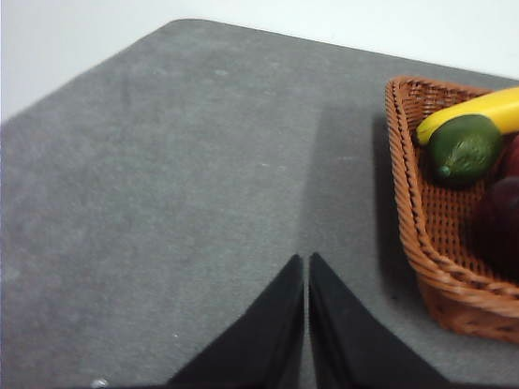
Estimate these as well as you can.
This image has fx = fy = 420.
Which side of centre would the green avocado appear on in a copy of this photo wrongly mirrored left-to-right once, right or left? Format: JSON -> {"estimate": "left"}
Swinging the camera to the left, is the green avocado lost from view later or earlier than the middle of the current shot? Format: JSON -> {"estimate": "earlier"}
